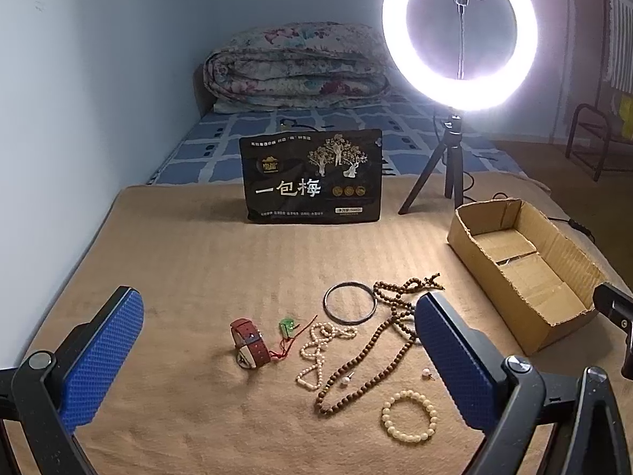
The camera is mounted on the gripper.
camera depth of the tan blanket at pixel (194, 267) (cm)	49
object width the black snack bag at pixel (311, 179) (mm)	157
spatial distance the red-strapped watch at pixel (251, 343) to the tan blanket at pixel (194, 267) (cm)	20
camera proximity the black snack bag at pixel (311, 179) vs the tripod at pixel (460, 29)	tripod
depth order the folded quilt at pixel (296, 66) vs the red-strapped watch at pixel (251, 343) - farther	folded quilt
